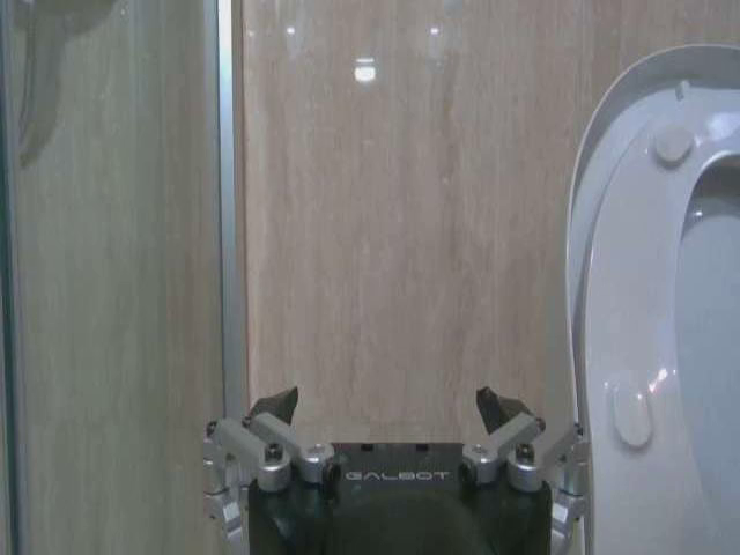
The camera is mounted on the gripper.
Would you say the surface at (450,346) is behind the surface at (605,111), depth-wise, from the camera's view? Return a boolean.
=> True
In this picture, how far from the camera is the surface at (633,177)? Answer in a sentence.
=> I'd say 36.7 cm.
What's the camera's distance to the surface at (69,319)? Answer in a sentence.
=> It's 64.2 cm away.
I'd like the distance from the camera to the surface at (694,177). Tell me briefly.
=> Around 35.4 cm.
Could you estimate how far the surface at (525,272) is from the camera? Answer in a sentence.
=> The surface at (525,272) sits about 61.6 cm away.
